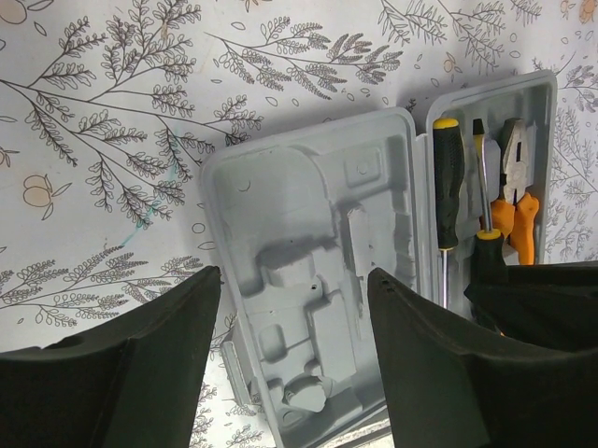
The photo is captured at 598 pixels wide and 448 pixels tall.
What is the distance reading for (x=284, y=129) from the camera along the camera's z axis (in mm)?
190

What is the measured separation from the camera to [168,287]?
0.186 meters

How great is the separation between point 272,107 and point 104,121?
3.05 inches

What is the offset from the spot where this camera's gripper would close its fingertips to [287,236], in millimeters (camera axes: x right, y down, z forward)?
(-4, -14, 57)

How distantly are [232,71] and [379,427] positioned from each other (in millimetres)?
288

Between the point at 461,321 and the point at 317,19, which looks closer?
the point at 461,321

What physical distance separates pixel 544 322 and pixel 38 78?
27.7 centimetres

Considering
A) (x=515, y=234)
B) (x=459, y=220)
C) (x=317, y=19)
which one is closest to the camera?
(x=317, y=19)

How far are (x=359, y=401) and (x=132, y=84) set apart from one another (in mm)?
235

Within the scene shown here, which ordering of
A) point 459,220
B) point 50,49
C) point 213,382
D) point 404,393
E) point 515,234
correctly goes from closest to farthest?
point 404,393 → point 50,49 → point 213,382 → point 459,220 → point 515,234

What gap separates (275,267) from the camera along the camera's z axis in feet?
0.623

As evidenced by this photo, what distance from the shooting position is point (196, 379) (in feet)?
0.383

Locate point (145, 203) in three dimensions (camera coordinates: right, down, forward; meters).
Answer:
(-0.073, -0.012, 0.170)

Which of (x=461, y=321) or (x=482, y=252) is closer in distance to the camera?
(x=461, y=321)

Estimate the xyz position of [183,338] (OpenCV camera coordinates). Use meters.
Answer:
(-0.034, 0.032, 0.104)

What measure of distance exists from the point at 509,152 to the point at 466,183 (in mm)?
38

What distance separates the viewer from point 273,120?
0.186 metres

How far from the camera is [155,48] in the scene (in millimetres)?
154

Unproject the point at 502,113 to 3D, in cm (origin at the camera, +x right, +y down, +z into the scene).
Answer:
(13.8, -7.9, 24.7)

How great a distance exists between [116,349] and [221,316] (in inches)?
5.36

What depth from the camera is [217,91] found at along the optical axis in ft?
0.558

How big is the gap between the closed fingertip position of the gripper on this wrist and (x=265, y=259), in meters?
0.050

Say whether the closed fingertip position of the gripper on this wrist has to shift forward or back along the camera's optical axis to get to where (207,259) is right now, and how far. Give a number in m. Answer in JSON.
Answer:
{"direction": "forward", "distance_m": 0.042}

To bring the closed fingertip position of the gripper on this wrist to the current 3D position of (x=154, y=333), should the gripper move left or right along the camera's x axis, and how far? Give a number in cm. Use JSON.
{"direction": "left", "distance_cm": 3.0}

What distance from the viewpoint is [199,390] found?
12.1 cm

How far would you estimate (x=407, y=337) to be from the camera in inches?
3.78
